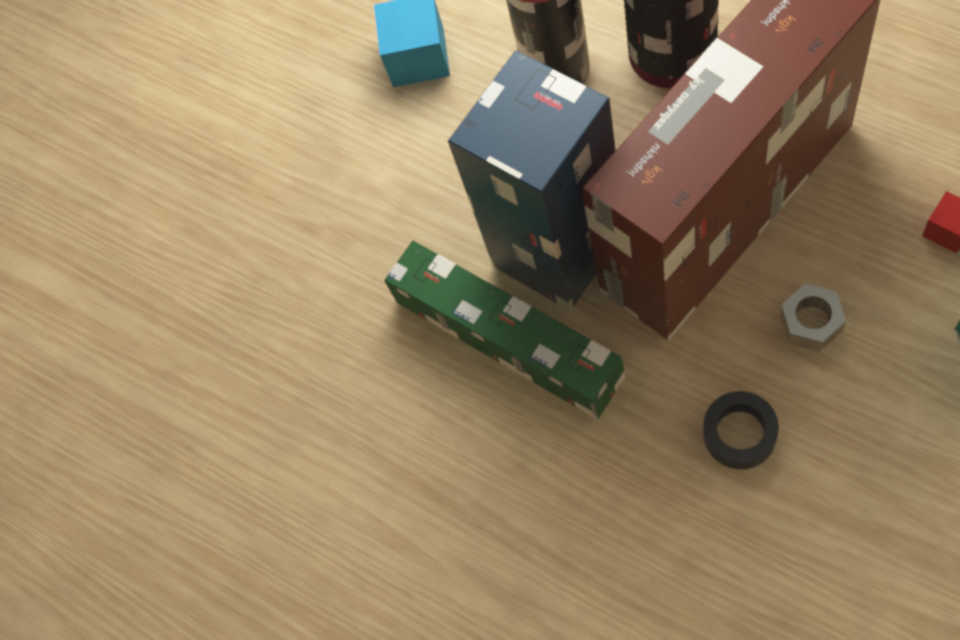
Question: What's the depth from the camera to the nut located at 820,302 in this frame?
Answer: Roughly 89.0 cm.

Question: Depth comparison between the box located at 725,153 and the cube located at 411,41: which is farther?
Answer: The cube.

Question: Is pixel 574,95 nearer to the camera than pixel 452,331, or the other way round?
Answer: Pixel 574,95.

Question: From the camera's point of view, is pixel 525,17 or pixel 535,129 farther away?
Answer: Pixel 525,17.

